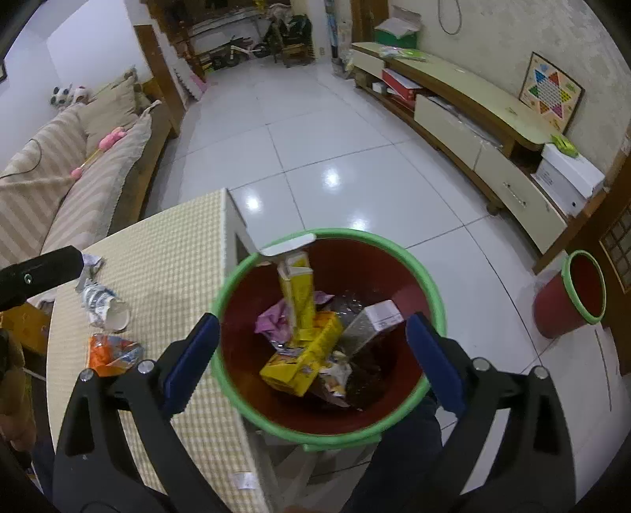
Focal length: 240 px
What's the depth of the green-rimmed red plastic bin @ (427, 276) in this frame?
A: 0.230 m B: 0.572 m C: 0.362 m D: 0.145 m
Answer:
A
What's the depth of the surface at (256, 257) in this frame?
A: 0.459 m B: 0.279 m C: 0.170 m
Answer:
B
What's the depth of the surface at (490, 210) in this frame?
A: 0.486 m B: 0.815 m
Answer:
B
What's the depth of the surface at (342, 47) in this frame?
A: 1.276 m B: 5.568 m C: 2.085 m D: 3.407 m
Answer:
C
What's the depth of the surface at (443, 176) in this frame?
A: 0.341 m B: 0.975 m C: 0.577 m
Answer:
B
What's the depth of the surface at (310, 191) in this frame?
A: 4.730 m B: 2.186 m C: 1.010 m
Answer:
C
